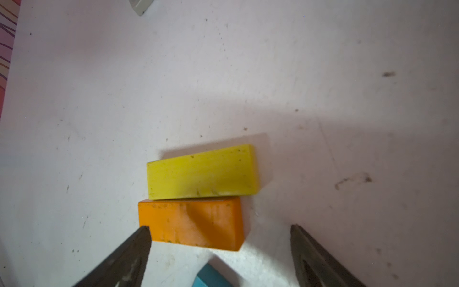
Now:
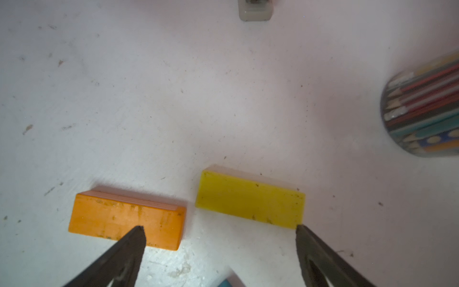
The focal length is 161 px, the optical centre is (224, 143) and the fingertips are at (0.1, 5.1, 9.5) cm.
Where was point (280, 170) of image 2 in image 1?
[218, 120]
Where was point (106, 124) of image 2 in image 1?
[95, 162]
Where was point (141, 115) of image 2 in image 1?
[108, 143]
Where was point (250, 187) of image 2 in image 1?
[186, 162]
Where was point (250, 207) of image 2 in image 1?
[193, 184]
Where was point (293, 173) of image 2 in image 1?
[233, 114]
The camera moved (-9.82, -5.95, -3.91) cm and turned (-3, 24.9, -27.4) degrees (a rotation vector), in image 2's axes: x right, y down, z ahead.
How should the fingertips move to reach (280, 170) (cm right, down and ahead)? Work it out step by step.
In image 1: (218, 120)
Lens distortion: small
Corrected for the turn = (218, 120) rotated by (3, -24.9, 27.4) degrees = (160, 91)
Disparity in x = 160 − 280 = -120 px
Pixels from centre = 160 − 224 = -64 px
Depth = (focal length × move right − pixels from centre × move ahead) / disparity = (161 × (-9.82) − (-64) × (-3.91)) / (-120) = (-1581.02 − 250.24) / (-120) = -1831.26 / (-120) = 15.3 cm
Right of the camera ≈ 5.3 cm
Down from the camera ≈ 2.4 cm
From the fingertips = (right, down, depth) − fingertips = (5.3, 2.4, 15.3) − (0.1, 5.1, 9.5) = (5.2, -2.7, 5.8) cm
Between the fingers? no
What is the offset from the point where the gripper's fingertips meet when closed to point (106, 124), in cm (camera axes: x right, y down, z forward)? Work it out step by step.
In image 1: (95, 162)
Lens distortion: small
Corrected for the turn = (95, 162) rotated by (3, -24.9, 27.4) degrees = (-84, 32)
Disparity in x = -84 − 106 = -190 px
Pixels from centre = -84 − 224 = -308 px
Depth = (focal length × move right − pixels from centre × move ahead) / disparity = (161 × (-9.82) − (-308) × (-3.91)) / (-190) = (-1581.02 − 1204.28) / (-190) = -2785.3 / (-190) = 14.7 cm
Right of the camera = (x − centre x) × depth / focal length = (106 − 224) × 14.7 / 161 = -10.8 cm
Down from the camera = (y − centre y) × depth / focal length = (124 − 143) × 14.7 / 161 = -1.7 cm
From the fingertips = (right, down, depth) − fingertips = (-10.8, -1.7, 14.7) − (0.1, 5.1, 9.5) = (-10.9, -6.8, 5.2) cm
Between the fingers? no
